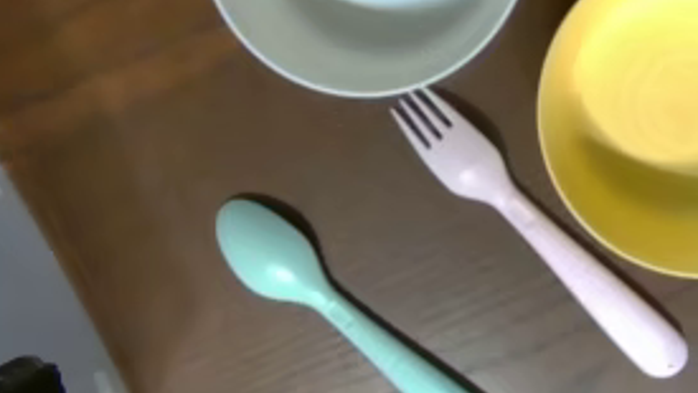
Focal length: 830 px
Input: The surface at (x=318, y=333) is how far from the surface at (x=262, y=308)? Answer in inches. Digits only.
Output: 1.1
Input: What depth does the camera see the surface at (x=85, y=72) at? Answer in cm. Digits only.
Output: 36.7
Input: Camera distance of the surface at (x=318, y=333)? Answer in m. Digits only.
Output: 0.367
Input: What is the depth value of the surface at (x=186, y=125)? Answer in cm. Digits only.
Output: 36.2
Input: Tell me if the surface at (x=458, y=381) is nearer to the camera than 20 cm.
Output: No
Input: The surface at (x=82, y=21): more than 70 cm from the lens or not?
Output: No
